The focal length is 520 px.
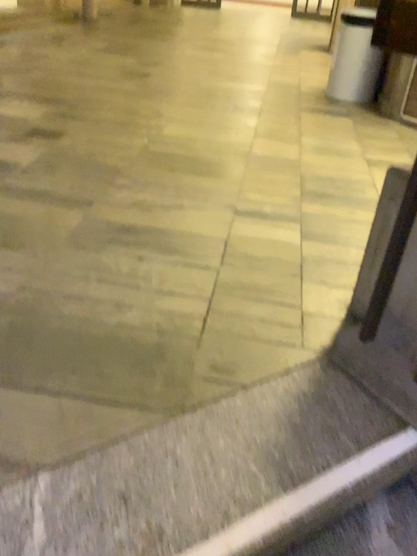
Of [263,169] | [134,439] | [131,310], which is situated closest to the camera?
[134,439]

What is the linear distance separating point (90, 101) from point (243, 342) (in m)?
2.93

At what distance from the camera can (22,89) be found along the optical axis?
4.04m

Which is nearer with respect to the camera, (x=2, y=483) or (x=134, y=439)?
(x=2, y=483)

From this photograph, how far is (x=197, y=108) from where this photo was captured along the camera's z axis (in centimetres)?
396

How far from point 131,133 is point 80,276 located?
1.75m

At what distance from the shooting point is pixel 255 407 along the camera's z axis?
1329mm

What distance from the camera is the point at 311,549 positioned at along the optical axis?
1.18 meters

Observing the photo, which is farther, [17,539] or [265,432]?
[265,432]

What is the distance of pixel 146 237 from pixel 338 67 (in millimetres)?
3492

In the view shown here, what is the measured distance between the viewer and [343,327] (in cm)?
160

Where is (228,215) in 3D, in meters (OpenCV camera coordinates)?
(0.09, -0.28, 2.33)

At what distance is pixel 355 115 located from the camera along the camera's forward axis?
170 inches

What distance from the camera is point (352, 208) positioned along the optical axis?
2545mm

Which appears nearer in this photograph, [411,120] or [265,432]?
[265,432]

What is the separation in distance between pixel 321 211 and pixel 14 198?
4.59 ft

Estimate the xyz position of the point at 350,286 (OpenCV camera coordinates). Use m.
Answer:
(0.52, 0.03, 1.89)

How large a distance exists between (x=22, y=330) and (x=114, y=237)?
25.1 inches

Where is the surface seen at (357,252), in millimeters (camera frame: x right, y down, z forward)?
(620, -107, 2160)

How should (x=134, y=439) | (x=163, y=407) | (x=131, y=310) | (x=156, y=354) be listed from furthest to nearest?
(x=131, y=310)
(x=156, y=354)
(x=163, y=407)
(x=134, y=439)

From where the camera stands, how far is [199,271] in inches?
74.0

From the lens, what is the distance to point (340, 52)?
4708mm

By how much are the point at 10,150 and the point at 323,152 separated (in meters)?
1.88
